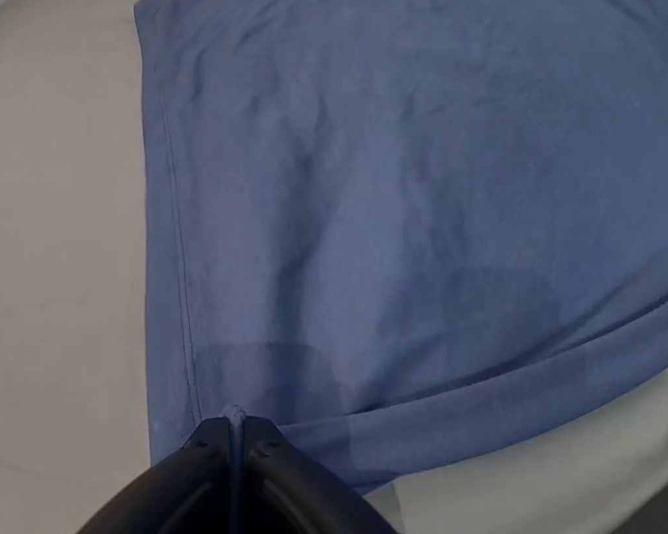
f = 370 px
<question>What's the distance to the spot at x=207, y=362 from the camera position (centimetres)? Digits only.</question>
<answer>15</answer>
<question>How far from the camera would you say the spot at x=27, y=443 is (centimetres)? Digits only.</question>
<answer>14</answer>
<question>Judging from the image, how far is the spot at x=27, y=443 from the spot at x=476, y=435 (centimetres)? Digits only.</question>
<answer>22</answer>
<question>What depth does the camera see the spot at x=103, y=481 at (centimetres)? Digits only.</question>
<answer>13</answer>
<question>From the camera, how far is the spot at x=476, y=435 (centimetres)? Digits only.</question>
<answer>13</answer>
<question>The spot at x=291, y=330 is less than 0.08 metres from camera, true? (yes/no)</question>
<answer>No</answer>
